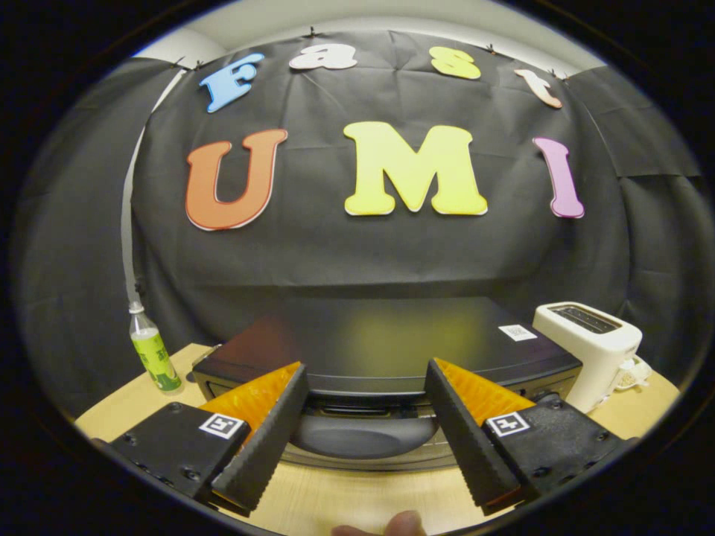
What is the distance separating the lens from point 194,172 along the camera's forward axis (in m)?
0.51

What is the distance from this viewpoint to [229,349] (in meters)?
0.19

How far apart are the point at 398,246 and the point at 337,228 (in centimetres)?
13.7

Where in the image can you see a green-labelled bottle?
[154, 356]

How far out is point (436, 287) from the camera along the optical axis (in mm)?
499

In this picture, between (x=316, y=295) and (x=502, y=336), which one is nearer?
(x=502, y=336)

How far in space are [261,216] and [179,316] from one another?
40.6 cm

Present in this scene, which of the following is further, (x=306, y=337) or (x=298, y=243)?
(x=298, y=243)

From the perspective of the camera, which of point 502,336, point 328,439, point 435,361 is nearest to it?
point 328,439

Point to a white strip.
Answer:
(126,223)

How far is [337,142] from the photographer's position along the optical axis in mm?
524

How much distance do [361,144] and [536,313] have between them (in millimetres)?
559

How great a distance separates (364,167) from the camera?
1.703 ft

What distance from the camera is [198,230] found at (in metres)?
0.52

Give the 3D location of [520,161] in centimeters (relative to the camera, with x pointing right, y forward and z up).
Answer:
(44.3, 49.6, 34.6)

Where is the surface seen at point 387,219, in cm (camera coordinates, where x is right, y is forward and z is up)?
(6.4, 51.3, 12.1)

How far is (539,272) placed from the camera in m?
0.50

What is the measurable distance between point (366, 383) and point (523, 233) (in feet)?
1.86

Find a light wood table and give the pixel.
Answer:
(346,502)

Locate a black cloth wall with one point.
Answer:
[361,253]

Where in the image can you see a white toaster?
[588,346]

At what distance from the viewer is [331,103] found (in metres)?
0.52
